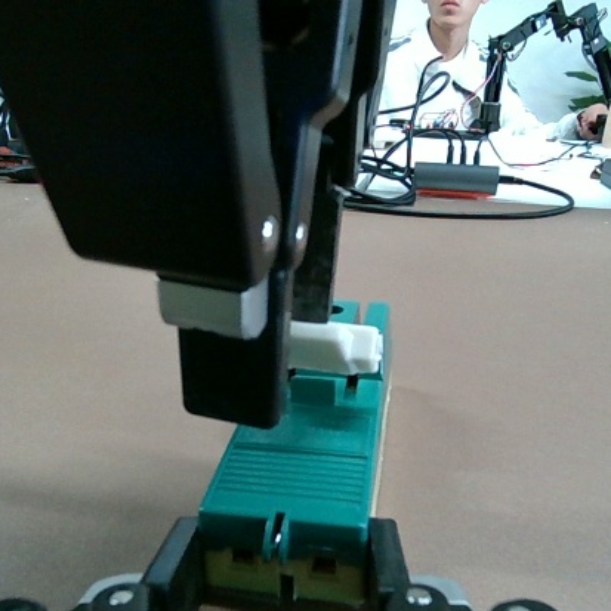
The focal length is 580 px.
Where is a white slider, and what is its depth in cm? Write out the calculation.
Location: (348, 348)
Opposite edges: (335, 371), (337, 323)
Apparent size = √((337 - 335)² + (371 - 323)²) = 48 px
True size ≈ 1.4 cm
Distance from the camera = focal length · true size / apparent size = 580 · 1.4 / 48 = 16.9 cm
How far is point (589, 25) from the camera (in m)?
1.210
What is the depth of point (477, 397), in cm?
25.0
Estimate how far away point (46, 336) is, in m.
0.297
